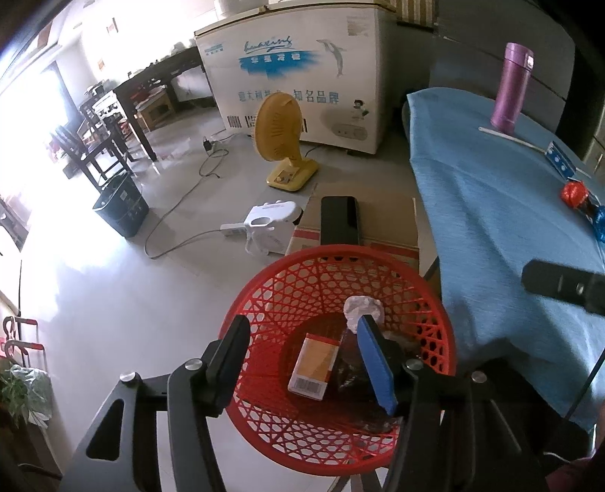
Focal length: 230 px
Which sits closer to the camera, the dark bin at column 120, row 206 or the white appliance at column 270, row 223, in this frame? The white appliance
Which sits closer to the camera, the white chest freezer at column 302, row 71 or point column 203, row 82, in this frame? The white chest freezer at column 302, row 71
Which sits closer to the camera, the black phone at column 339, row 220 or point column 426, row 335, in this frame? Point column 426, row 335
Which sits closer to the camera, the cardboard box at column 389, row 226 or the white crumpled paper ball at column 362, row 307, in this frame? The white crumpled paper ball
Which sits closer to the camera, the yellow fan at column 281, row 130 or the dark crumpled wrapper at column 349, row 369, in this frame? The dark crumpled wrapper
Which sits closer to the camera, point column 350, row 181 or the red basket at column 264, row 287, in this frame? The red basket at column 264, row 287
